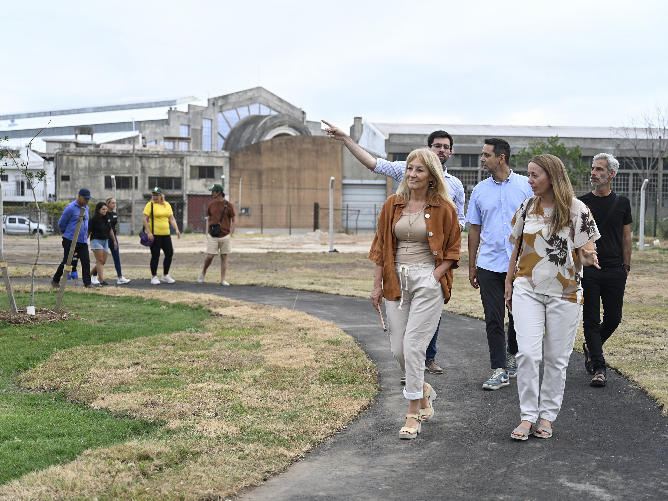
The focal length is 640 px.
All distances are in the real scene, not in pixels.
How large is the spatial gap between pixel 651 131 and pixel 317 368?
39.5m

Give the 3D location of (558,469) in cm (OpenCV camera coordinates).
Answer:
(124, 121, 355)

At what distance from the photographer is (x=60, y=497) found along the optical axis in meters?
3.07

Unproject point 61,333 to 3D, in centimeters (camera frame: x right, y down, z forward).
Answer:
(-307, 94, 725)

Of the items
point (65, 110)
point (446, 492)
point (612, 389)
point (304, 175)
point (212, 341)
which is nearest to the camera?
point (446, 492)

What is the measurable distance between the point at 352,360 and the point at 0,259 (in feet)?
15.9

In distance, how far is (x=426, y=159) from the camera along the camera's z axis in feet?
13.7

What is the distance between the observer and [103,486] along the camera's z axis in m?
3.18

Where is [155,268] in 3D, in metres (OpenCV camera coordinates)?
(-3.51, 0.36, 12.65)

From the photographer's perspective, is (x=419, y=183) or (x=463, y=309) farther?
(x=463, y=309)

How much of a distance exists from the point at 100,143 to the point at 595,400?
59.4m

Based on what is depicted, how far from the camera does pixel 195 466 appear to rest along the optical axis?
345 centimetres

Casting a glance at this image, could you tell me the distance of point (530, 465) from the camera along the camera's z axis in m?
3.62

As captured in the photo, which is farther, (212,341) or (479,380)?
(212,341)

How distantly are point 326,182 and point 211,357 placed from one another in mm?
45005

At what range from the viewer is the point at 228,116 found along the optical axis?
67.7 metres

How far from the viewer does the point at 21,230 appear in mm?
40489

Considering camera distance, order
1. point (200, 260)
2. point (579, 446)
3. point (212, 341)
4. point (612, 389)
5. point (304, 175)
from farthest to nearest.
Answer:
point (304, 175) → point (200, 260) → point (212, 341) → point (612, 389) → point (579, 446)

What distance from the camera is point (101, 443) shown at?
12.7 ft

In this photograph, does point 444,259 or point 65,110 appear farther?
point 65,110

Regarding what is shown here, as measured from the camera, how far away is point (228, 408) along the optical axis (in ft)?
15.0

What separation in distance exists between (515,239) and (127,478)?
9.15 ft

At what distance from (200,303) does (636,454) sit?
7.00 metres
